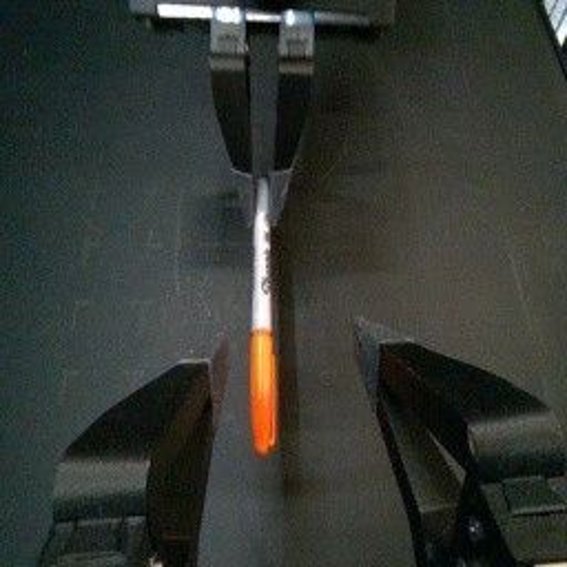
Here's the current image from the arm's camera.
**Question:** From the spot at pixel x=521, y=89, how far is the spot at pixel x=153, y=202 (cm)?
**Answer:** 37.9 centimeters.

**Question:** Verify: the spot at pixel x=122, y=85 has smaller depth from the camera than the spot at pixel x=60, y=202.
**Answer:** Nope.

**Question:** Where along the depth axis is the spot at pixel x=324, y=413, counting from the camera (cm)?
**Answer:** 25.0 centimeters.

